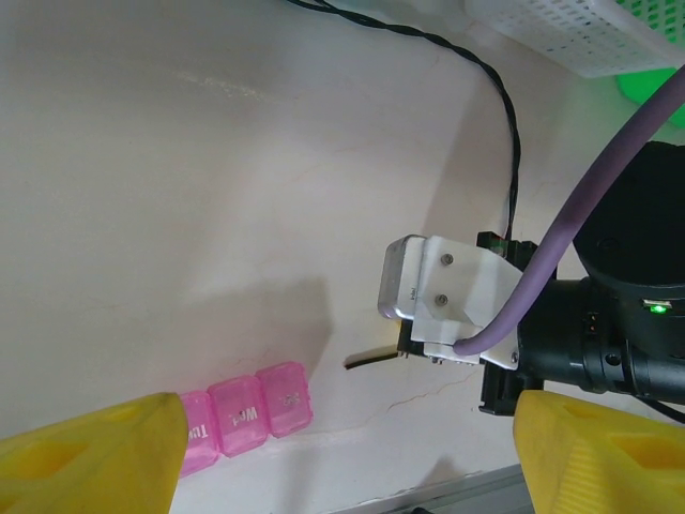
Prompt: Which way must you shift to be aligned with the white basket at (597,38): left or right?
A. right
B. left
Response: A

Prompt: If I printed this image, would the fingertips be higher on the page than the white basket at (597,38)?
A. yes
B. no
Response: B

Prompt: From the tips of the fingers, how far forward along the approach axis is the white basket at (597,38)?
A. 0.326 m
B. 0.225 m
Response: A

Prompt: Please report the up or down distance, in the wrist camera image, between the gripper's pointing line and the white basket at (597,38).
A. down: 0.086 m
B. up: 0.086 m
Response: B

